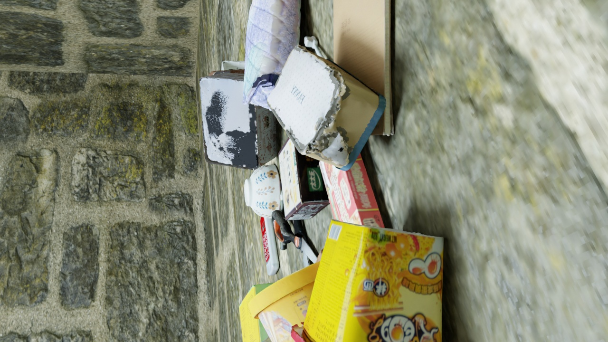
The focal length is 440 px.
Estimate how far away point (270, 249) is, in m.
0.929
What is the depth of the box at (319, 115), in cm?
47.9
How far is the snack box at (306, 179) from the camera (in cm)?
63.7
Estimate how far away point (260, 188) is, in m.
0.875
